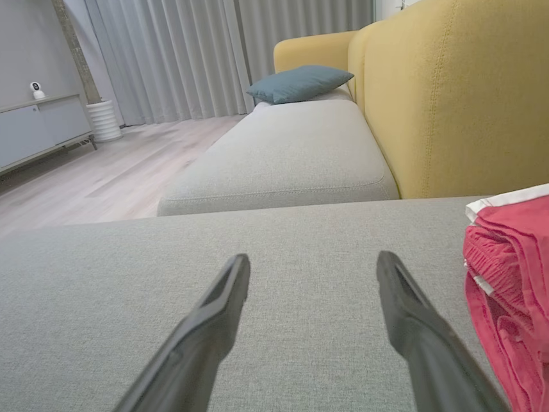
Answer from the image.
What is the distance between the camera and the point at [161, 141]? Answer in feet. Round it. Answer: 10
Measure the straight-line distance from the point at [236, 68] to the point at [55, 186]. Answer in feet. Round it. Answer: 7
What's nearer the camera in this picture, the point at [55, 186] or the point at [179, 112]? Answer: point at [55, 186]
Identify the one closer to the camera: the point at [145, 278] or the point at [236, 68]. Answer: point at [145, 278]
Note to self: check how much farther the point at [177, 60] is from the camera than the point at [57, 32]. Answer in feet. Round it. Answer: 2
